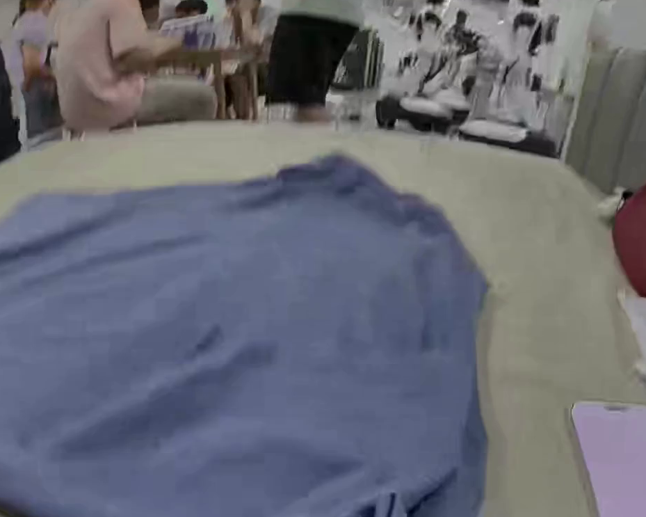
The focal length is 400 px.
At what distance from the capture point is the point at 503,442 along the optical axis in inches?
7.31

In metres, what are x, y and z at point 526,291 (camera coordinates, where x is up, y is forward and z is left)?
(-0.024, 0.327, -0.183)

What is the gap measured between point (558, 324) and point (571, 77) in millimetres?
3492

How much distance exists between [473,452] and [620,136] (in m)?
0.776

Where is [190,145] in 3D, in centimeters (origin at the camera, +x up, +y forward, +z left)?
(25.2, 83.1, 28.8)

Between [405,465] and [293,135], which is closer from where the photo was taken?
[405,465]

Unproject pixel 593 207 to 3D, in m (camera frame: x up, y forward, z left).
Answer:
(0.119, 0.599, -0.469)

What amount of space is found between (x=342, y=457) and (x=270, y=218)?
307 mm

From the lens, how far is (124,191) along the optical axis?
1.768 feet

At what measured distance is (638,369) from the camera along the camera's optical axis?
231 mm

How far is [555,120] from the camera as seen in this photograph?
9.788 ft

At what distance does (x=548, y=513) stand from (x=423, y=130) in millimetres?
3776

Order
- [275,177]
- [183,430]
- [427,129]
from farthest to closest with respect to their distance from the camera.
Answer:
[427,129] → [275,177] → [183,430]

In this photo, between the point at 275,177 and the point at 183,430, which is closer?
the point at 183,430

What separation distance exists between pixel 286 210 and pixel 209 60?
1871mm

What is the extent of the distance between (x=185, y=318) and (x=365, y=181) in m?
0.307

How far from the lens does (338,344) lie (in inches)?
9.45

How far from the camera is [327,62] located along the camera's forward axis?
4.828ft

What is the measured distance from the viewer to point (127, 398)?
0.643 ft

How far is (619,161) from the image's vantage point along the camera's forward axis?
636 millimetres

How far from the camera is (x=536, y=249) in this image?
408 mm

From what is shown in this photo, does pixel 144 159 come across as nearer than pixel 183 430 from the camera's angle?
No

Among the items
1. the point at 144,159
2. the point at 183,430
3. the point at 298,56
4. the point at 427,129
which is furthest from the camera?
the point at 427,129
